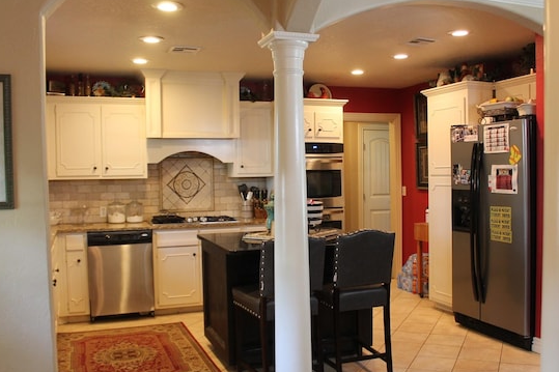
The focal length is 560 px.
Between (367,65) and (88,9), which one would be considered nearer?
(88,9)

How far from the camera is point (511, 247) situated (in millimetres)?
4263

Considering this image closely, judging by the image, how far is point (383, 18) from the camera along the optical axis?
3913 mm

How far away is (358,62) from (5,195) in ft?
12.4

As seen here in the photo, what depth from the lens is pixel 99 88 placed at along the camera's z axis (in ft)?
18.7

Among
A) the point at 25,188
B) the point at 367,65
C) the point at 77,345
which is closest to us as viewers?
the point at 25,188

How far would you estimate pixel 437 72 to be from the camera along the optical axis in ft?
19.7

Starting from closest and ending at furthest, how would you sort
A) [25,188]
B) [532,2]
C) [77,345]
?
[25,188] → [532,2] → [77,345]

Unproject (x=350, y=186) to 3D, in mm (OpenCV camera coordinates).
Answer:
(955, 1, 7575)

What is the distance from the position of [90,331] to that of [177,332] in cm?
83

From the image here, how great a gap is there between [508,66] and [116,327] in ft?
14.7

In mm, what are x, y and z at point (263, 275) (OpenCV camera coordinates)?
(-93, 535, 3351)

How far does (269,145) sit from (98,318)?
8.32 ft

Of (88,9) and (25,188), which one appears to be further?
(88,9)

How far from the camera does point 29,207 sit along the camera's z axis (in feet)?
8.07

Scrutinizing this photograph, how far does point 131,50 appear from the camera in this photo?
471 cm

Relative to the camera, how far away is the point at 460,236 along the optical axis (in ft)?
15.7

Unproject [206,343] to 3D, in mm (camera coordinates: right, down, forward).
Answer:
(-598, 1299, 4597)

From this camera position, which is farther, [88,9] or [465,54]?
[465,54]

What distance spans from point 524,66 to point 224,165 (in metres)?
3.26

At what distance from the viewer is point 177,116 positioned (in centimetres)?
576

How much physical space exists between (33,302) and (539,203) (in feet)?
11.5

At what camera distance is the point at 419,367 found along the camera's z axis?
395 centimetres
